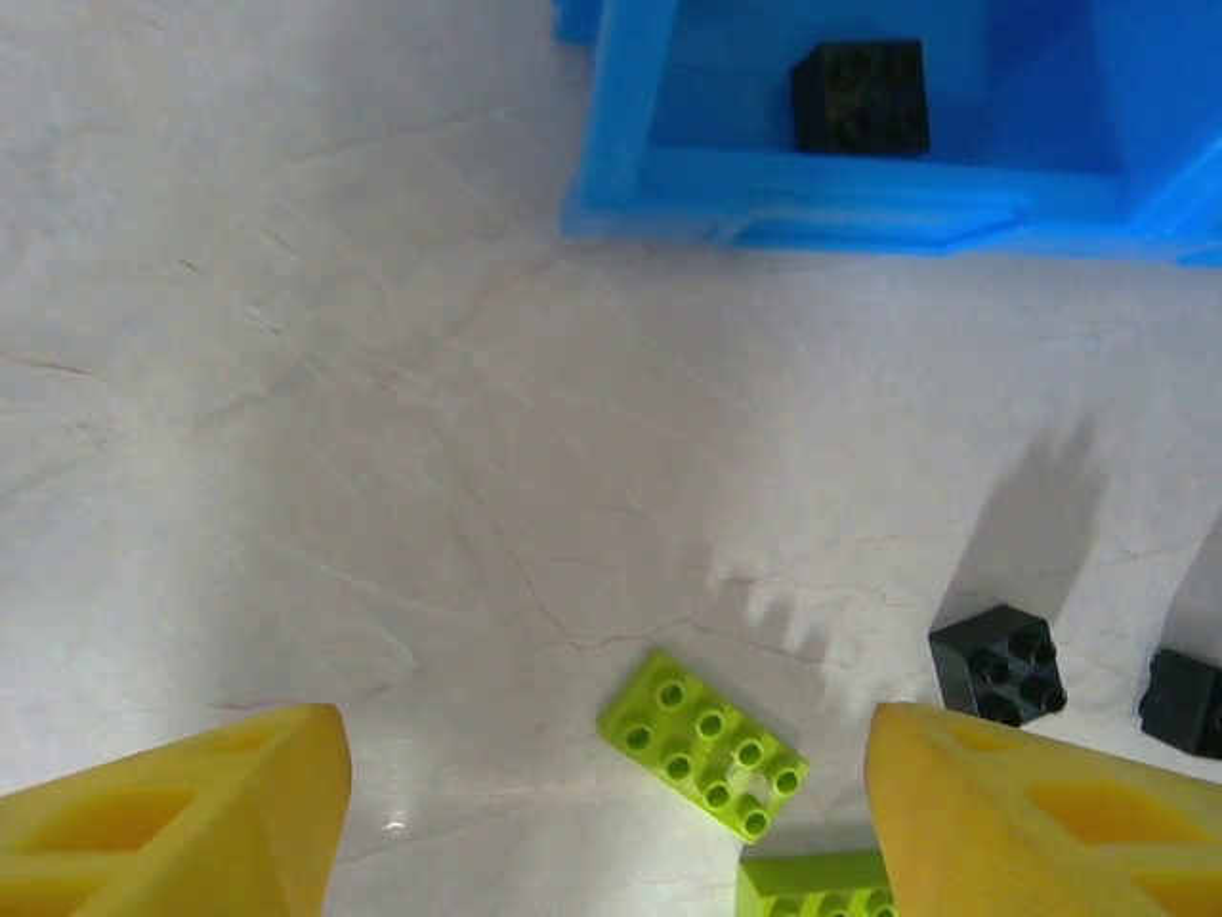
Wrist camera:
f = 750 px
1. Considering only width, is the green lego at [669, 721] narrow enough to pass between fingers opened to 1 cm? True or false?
False.
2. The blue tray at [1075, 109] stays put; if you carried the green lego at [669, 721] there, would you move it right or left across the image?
right
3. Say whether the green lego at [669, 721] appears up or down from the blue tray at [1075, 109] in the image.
down
